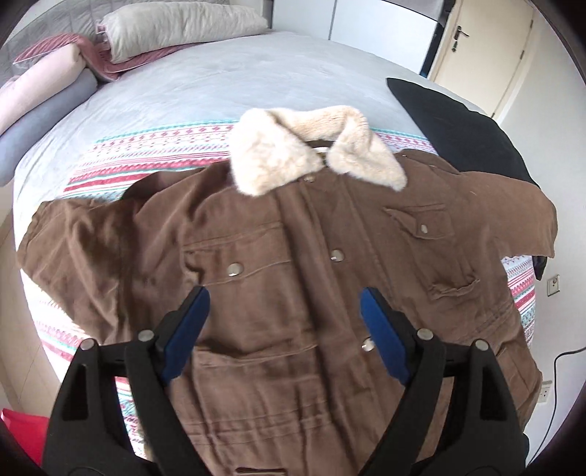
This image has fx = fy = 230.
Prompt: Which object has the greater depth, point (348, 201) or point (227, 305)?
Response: point (348, 201)

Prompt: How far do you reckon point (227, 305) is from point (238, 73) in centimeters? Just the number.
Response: 66.2

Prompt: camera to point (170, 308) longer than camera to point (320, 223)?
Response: no

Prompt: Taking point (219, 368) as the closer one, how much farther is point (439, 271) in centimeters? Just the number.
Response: 5.8

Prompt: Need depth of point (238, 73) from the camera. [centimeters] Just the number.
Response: 55.7

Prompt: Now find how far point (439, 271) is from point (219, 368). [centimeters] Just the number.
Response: 26.8

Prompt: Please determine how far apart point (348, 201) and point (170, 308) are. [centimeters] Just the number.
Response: 24.2

